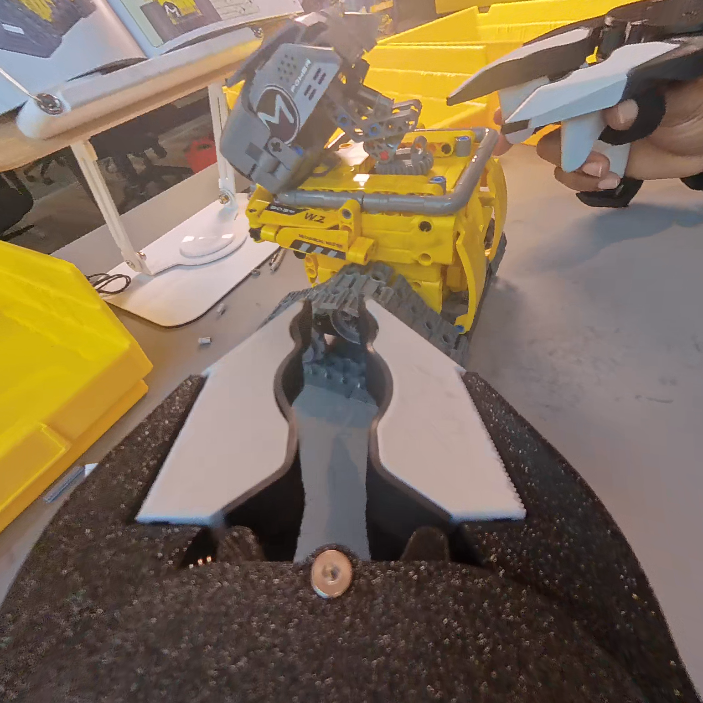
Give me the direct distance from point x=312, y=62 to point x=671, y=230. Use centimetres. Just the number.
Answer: 30.5
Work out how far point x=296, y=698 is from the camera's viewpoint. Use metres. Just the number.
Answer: 0.042
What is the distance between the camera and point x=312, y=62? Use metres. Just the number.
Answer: 0.129
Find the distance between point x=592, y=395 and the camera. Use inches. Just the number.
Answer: 8.1
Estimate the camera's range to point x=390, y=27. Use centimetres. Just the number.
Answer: 61.9
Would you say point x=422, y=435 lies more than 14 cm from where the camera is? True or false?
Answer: False
